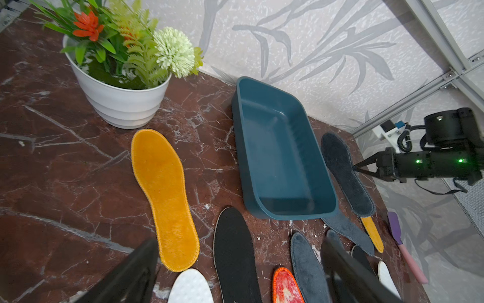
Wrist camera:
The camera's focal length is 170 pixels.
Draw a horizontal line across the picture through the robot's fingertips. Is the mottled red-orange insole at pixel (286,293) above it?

No.

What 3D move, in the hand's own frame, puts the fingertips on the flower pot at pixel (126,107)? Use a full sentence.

The gripper should go 169 millimeters left, 27 millimeters up and 189 millimeters forward.

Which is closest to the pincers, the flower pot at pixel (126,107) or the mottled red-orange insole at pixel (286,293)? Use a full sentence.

Weighing the flower pot against the mottled red-orange insole at pixel (286,293), the one closer to the hand is the flower pot.

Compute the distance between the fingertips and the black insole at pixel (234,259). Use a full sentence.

The black insole at pixel (234,259) lies roughly 241 millimeters from the fingertips.

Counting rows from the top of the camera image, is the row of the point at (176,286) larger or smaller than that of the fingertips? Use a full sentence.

The row number is larger for the point at (176,286).

